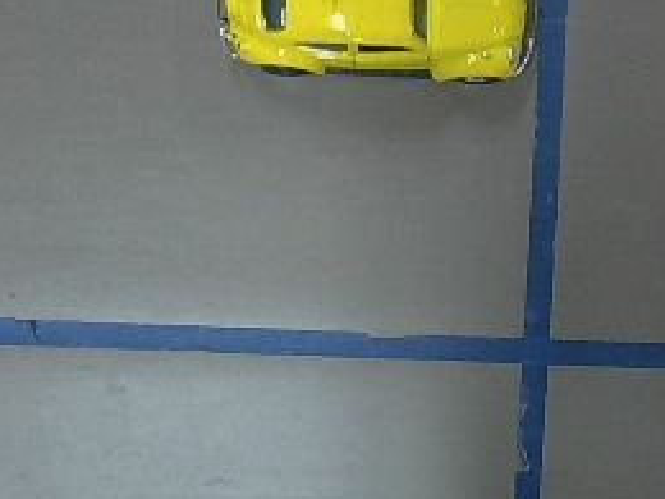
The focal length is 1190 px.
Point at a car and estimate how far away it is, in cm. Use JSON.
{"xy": [310, 1], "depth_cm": 40.6}
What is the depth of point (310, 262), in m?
0.450
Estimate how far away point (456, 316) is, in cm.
45.2
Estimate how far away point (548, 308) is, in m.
0.452
